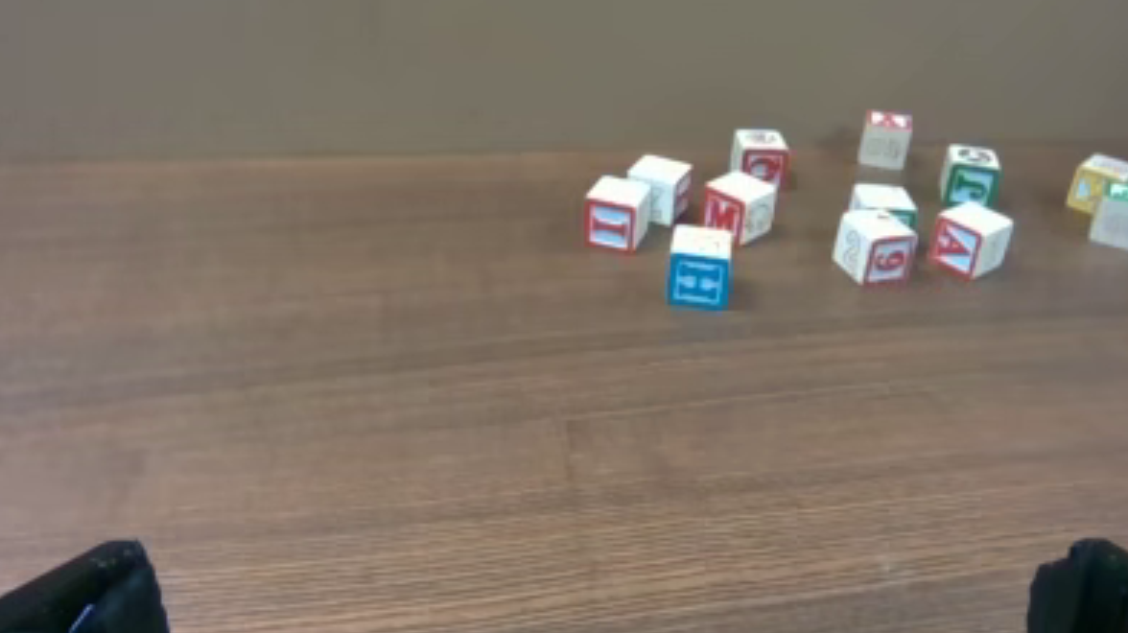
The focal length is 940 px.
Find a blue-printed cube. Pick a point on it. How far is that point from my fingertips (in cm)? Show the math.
Where the fingertips would meet: at (605, 591), depth ≈ 9.5 cm
Blue-printed cube: at (700, 274), depth ≈ 46.2 cm
Ahead = object depth − fingertip depth = 46.2 − 9.5 = 36.7 cm
Right of the fingertips ≈ 4.3 cm
Down from the fingertips ≈ -2.7 cm
Straight-line distance = √(ahead² + right² + down²) = √(36.7² + 4.3² + (-2.7)²) = 37.0 cm
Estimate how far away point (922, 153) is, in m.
0.671
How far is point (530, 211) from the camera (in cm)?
55.1
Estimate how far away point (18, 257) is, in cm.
47.4
